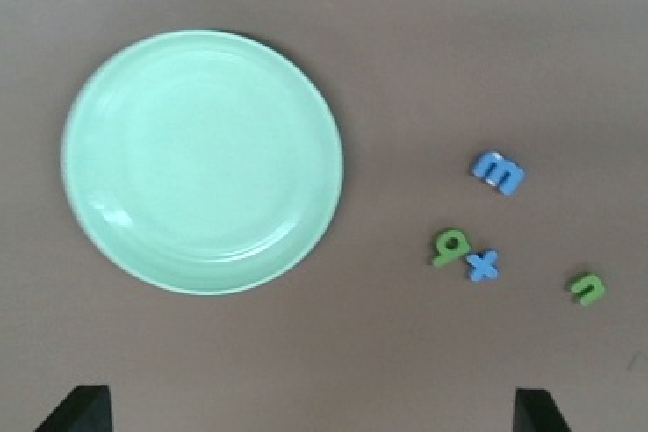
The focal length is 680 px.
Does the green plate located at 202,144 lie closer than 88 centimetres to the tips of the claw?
Yes
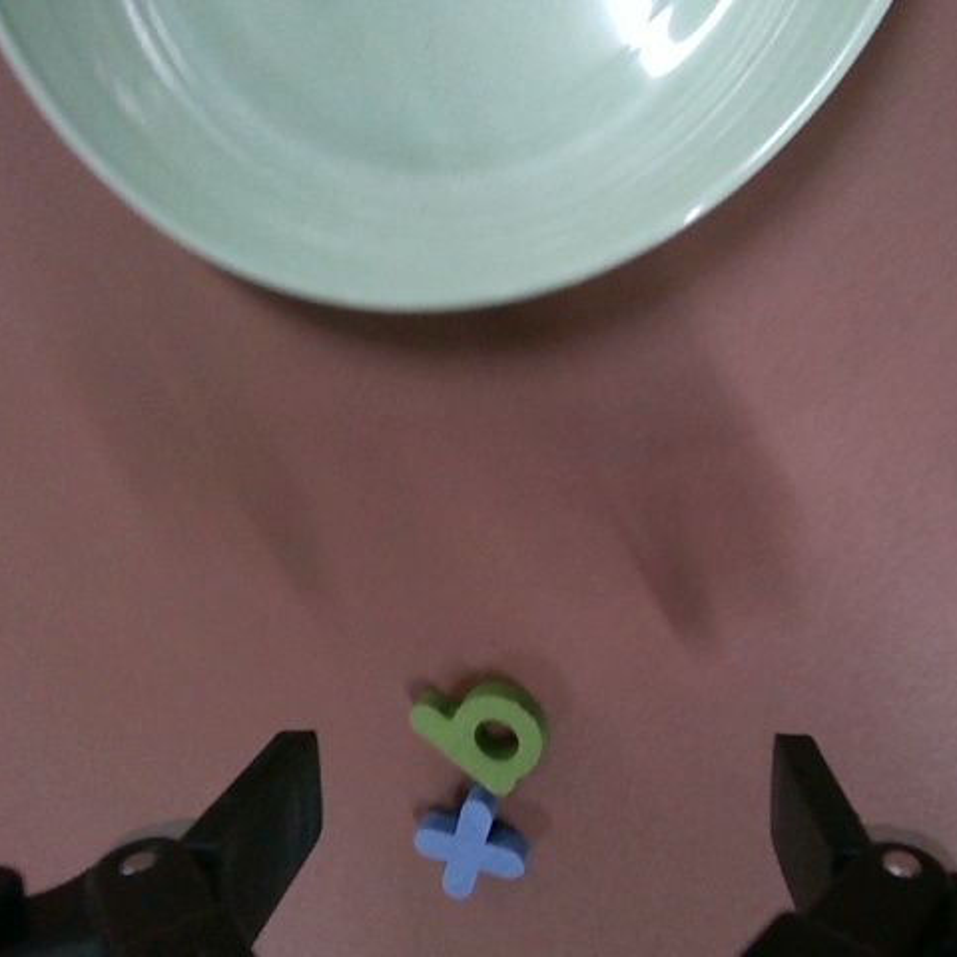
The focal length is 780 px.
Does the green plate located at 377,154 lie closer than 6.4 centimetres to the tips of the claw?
No
